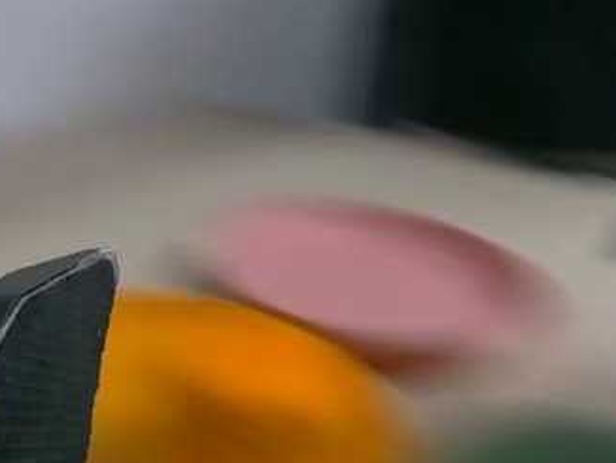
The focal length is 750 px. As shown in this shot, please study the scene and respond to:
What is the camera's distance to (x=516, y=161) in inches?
34.79

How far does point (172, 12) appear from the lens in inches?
35.71

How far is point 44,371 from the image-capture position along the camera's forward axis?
78 mm

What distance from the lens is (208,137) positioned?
2.633 ft

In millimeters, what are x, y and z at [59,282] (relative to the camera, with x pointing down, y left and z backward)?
(6, 27, -83)

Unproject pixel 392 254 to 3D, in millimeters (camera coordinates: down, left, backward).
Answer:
(15, -56, -501)

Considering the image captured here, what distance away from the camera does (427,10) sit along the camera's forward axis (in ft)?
2.953

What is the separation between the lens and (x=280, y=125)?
2.941 ft

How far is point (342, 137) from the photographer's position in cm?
88.8

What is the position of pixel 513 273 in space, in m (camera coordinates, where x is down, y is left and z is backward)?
(0.025, -0.124, -0.453)

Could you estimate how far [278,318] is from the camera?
34.6 cm

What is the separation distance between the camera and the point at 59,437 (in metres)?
0.082

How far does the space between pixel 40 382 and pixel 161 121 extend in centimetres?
78.7
